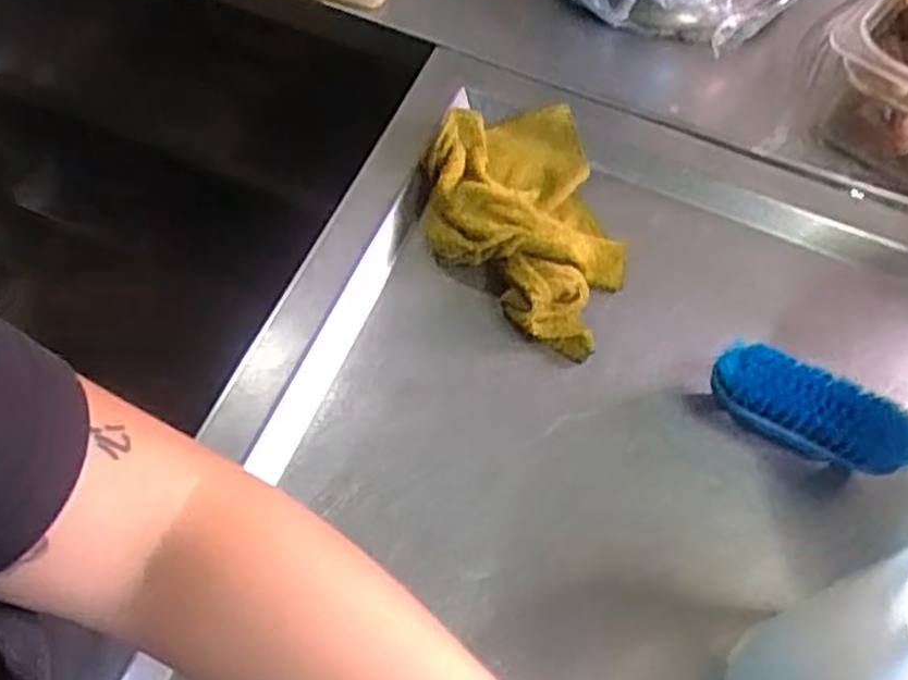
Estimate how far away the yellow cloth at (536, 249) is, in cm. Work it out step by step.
Endpoints: (472, 110), (571, 361)
Physical size ≈ 20.7 cm
Size in pixels = √((571 − 472)² + (361 − 110)²) = 270 px
Focal length ≈ 780 px
Depth = focal length × physical size ÷ size in pixels = 780 × 20.7 ÷ 270 = 59.8 cm
